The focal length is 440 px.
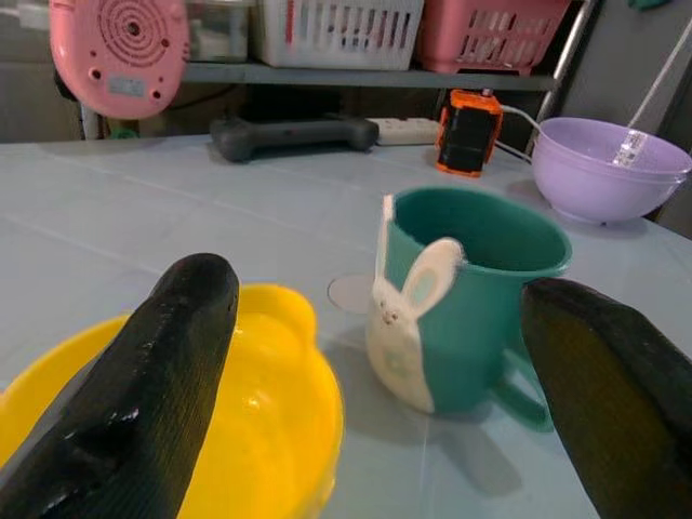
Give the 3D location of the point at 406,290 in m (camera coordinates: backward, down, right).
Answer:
(-0.189, 0.014, 0.025)

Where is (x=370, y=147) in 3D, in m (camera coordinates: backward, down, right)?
(-0.562, -0.142, 0.029)

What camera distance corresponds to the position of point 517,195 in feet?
1.640

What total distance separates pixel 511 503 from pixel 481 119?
0.422 meters

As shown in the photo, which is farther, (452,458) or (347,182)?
(347,182)

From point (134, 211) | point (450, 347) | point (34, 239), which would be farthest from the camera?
point (134, 211)

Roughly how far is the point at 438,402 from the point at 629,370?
15.4 centimetres

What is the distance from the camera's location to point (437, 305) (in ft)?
0.585

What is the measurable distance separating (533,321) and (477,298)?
76 millimetres

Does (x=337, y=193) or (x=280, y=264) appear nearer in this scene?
(x=280, y=264)

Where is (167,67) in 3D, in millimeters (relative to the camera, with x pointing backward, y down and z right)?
(-472, -206, -196)

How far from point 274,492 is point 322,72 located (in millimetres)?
536

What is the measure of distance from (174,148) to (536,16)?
581mm

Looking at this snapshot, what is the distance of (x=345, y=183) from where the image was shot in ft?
1.542

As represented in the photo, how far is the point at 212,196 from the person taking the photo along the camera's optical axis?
0.411 metres

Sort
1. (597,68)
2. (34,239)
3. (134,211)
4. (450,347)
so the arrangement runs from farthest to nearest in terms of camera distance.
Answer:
(597,68) > (134,211) > (34,239) > (450,347)

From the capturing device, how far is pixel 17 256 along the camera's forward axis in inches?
11.81

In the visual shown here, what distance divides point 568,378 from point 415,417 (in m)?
0.148

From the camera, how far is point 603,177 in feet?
1.334

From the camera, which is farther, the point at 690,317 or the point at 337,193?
the point at 337,193

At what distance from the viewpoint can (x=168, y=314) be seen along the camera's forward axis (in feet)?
0.234

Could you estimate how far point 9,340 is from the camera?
234 millimetres

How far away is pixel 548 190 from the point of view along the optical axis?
458 millimetres
